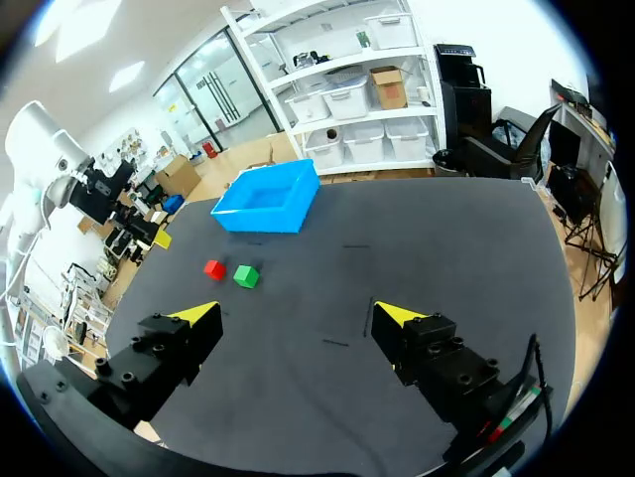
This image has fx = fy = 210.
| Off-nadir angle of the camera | 44 degrees |
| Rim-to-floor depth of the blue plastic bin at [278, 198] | 2.7 inches |
